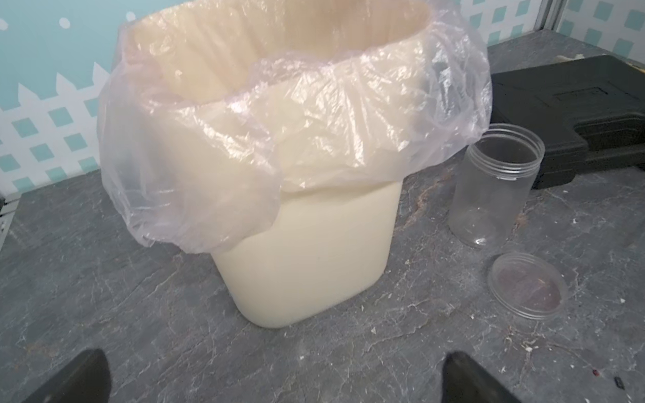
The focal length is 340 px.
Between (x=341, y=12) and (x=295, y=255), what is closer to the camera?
(x=295, y=255)

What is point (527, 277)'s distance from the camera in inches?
16.03

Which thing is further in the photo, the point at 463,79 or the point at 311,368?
the point at 311,368

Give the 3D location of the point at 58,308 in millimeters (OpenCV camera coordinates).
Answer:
(-327, 124, 391)

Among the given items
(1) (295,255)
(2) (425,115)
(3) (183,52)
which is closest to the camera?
(2) (425,115)

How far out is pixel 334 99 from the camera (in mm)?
184

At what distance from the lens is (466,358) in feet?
0.316

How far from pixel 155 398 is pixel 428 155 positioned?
12.74 inches

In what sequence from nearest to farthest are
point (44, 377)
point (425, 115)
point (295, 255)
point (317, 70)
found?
point (317, 70) < point (425, 115) < point (295, 255) < point (44, 377)

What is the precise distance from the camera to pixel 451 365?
3.85 inches

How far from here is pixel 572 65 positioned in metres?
0.568

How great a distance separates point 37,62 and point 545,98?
0.750m

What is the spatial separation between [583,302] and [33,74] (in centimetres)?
76.9

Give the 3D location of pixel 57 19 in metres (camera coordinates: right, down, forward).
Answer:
(-0.400, -0.257, 0.449)

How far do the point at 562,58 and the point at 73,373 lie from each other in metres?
0.844

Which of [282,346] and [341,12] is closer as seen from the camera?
[341,12]

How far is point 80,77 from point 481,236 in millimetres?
625

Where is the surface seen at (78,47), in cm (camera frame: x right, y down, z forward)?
(-38.9, -23.0, 48.1)

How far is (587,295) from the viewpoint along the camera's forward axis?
1.287 feet

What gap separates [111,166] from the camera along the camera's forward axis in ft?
0.664

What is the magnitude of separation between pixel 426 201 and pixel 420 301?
0.142 meters

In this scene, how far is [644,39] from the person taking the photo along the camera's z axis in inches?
27.99

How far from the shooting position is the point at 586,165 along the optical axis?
47.2 centimetres
